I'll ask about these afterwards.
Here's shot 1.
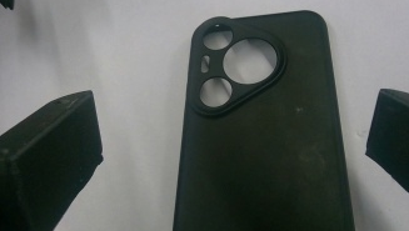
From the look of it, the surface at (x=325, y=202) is 11.2 cm from the camera.
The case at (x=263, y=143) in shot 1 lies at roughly 12.7 cm from the camera.
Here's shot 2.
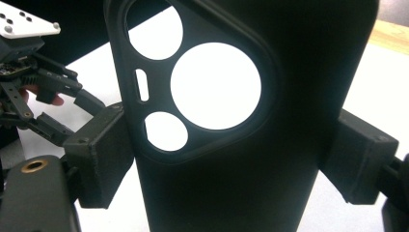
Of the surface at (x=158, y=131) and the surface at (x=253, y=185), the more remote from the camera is the surface at (x=158, y=131).
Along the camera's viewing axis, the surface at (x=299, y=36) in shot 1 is 14.4 cm out.
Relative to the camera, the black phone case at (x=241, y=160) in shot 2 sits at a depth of 8.0 cm.
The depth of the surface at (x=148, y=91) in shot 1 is 16.8 cm.
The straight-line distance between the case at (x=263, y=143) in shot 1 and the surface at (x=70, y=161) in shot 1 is 8.4 cm.
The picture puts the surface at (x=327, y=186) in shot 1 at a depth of 11.4 cm.
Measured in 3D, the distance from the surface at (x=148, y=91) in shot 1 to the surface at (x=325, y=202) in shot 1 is 11.4 cm.
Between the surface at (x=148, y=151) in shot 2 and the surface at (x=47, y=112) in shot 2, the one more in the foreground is the surface at (x=148, y=151) in shot 2.
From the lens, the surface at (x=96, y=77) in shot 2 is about 39.9 cm away.
